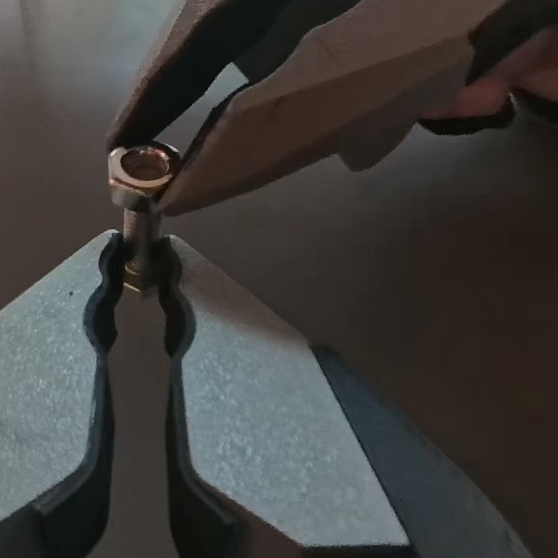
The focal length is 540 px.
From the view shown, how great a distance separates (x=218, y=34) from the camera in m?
0.12

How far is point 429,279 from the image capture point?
21.2cm

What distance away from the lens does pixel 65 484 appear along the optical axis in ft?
0.21

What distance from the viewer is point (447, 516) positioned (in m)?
0.07

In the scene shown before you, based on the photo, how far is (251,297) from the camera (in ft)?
0.36

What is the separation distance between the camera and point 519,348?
0.20 meters

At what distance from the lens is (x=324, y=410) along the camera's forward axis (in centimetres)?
8.6

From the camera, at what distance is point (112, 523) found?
160 mm
